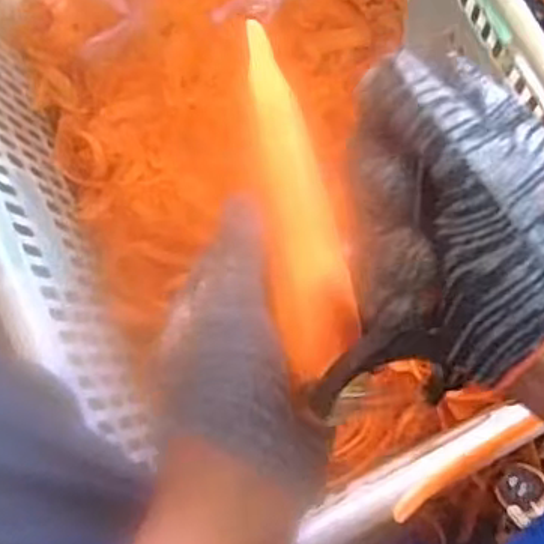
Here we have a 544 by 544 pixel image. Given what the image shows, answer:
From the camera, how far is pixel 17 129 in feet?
2.540

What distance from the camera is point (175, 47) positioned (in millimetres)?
842

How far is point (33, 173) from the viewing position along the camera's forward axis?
76.2 centimetres

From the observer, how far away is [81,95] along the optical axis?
891 mm

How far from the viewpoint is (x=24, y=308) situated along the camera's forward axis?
0.610m

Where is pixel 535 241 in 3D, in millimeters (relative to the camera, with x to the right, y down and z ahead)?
(93, -11, 293)

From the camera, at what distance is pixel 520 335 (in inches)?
11.94

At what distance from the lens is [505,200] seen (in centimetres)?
29.0

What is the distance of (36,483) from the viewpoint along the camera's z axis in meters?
0.445

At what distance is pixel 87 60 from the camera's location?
87.5 cm

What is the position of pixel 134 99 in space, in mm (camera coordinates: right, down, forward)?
(-134, -171, 842)

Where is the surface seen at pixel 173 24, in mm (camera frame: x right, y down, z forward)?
(-99, -250, 846)
